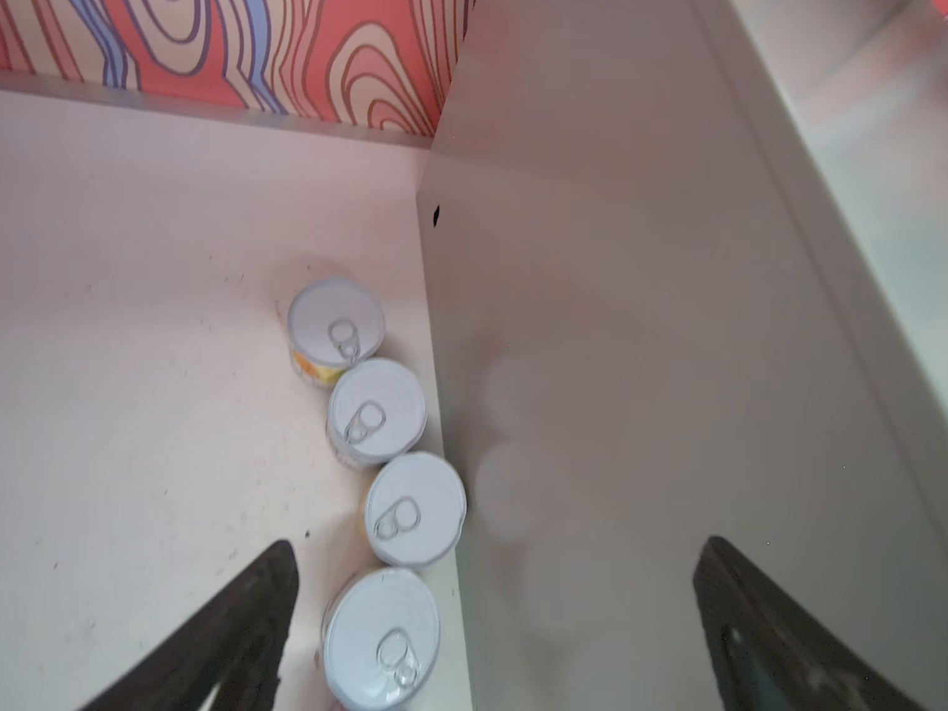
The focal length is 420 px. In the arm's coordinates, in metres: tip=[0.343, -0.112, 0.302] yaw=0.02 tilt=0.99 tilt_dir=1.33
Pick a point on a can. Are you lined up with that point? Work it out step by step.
Can: pixel (337, 317)
Spot straight below the gripper: (352, 565)
Gap right in the image ≈ -0.043 m
Gap up in the image ≈ 0.168 m
Image right, in the arm's axes = (cos(yaw), sin(yaw)) = (cos(0.02), sin(0.02)) = (1.000, 0.020)
Image up, in the arm's axes = (-sin(yaw), cos(yaw)) = (-0.020, 1.000)
Move = gap right × image right + gap up × image up = -0.043 × (1.000, 0.020) + 0.168 × (-0.020, 1.000) = (-0.046, 0.167) m
Goal = tip + move = (0.343, -0.112) + (-0.046, 0.167) = (0.297, 0.055) m
Distance to move = √((-0.046)² + 0.167²) = 0.173 m
Lined up (within 0.02 m)? 0.173 ≥ 0.02, so no
